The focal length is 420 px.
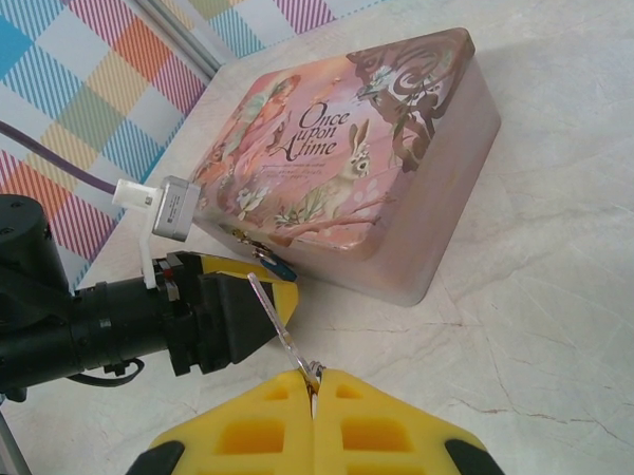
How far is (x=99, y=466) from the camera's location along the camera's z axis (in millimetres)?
392

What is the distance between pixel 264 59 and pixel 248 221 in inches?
19.90

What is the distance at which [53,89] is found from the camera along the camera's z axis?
68.0 cm

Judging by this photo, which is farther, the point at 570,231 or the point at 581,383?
the point at 570,231

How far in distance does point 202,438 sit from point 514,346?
0.715ft

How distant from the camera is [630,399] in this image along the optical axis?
0.641 feet

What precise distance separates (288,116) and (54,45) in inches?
22.74

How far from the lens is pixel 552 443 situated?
20.3 cm

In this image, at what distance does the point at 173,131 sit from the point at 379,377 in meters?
0.731

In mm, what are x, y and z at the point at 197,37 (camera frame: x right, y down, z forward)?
(-242, -403, 826)

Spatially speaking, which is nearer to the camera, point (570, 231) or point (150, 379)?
point (570, 231)

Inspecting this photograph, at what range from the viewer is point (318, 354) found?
31.2 centimetres

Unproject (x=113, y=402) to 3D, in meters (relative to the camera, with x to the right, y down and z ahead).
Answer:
(-0.217, 0.177, 0.433)

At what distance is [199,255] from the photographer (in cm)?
34.5

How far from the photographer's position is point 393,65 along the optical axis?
29.3 cm

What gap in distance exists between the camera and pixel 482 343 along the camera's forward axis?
0.248 m

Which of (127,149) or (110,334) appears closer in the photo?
(110,334)
